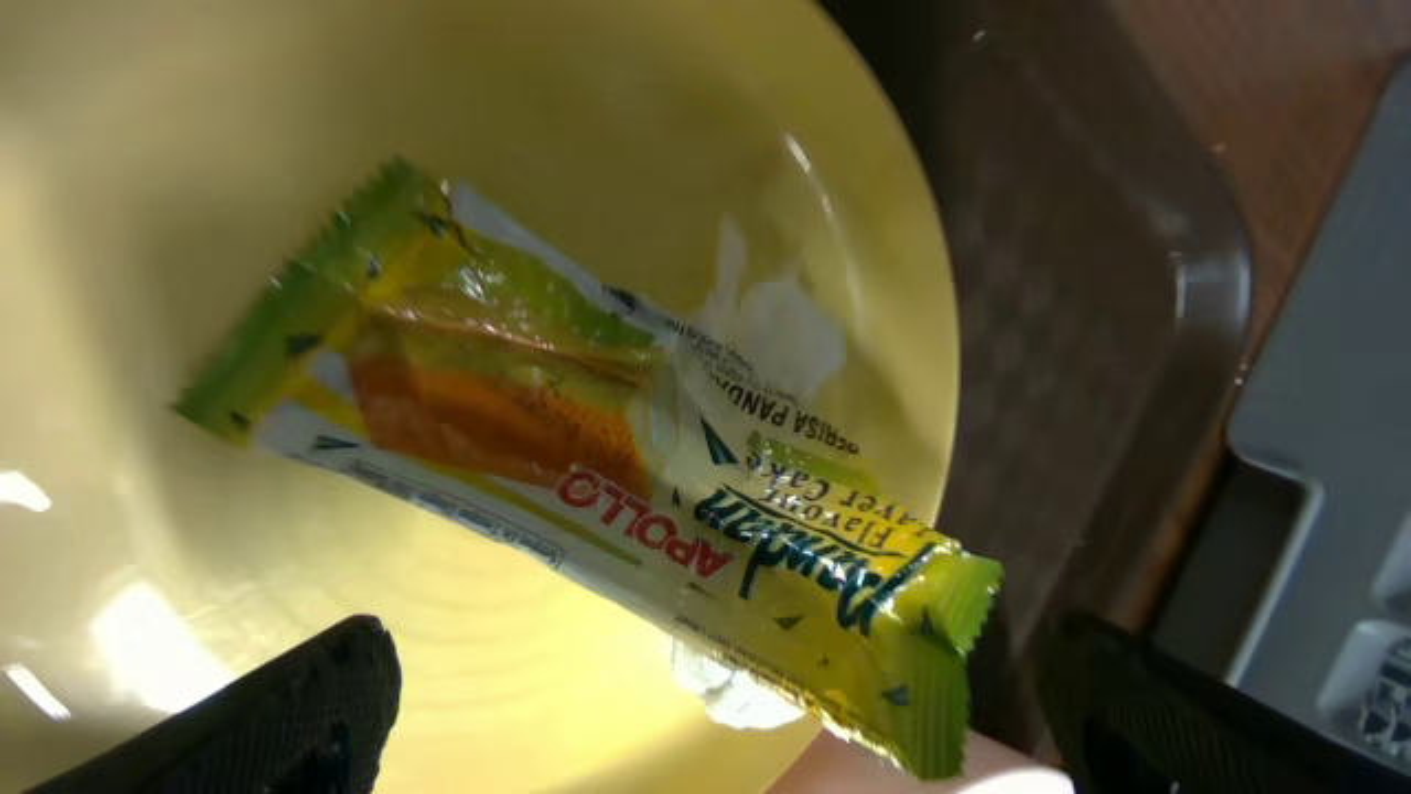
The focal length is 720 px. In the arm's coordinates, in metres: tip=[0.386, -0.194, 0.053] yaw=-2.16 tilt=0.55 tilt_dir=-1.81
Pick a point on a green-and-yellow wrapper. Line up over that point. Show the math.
Green-and-yellow wrapper: at (433, 362)
Where the gripper would land: (630, 572)
Offset right in the image ≈ -0.024 m
Offset up in the image ≈ 0.034 m
Image right, in the arm's axes = (cos(yaw), sin(yaw)) = (cos(-2.16), sin(-2.16)) = (-0.556, -0.831)
Image up, in the arm's axes = (-sin(yaw), cos(yaw)) = (0.831, -0.556)
Move = offset right · image right + offset up · image up = -0.024 · (-0.556, -0.831) + 0.034 · (0.831, -0.556) = (0.042, 0.001) m
Goal = tip + move = (0.386, -0.194) + (0.042, 0.001) = (0.428, -0.193) m
Length of the move = √(0.042² + 0.001²) = 0.042 m
Lined up before moving (within 0.02 m)? 0.042 ≥ 0.02, so no
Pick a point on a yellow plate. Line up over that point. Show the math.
Yellow plate: at (640, 117)
Where the gripper would land: (630, 572)
Offset right in the image ≈ 0.015 m
Offset up in the image ≈ 0.071 m
Image right, in the arm's axes = (cos(yaw), sin(yaw)) = (cos(-2.16), sin(-2.16)) = (-0.556, -0.831)
Image up, in the arm's axes = (-sin(yaw), cos(yaw)) = (0.831, -0.556)
Move = offset right · image right + offset up · image up = 0.015 · (-0.556, -0.831) + 0.071 · (0.831, -0.556) = (0.051, -0.052) m
Goal = tip + move = (0.386, -0.194) + (0.051, -0.052) = (0.437, -0.246) m
Length of the move = √(0.051² + (-0.052)²) = 0.073 m
Lined up before moving (within 0.02 m)? 0.073 ≥ 0.02, so no
